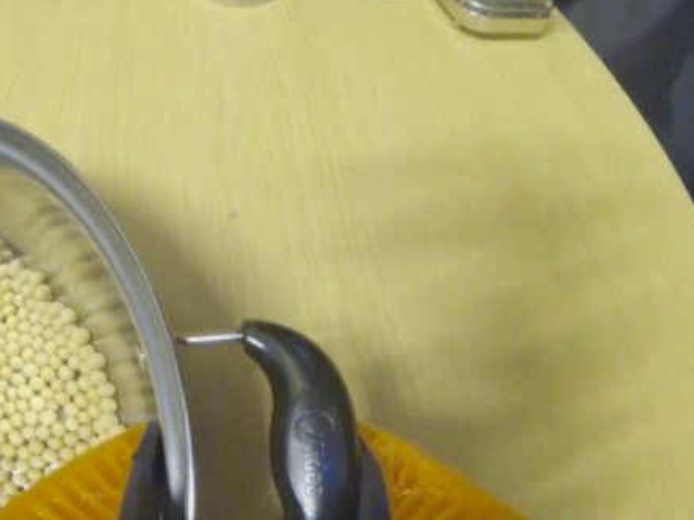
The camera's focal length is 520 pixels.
Prompt: Depth estimate for point (35, 61), please. [cm]
Response: 26.2 centimeters

Prompt: Estimate the camera's range to point (144, 86). [cm]
Response: 26.0 centimeters

Prompt: Distance from point (447, 364) to point (2, 337)? [cm]
Response: 18.9 centimeters

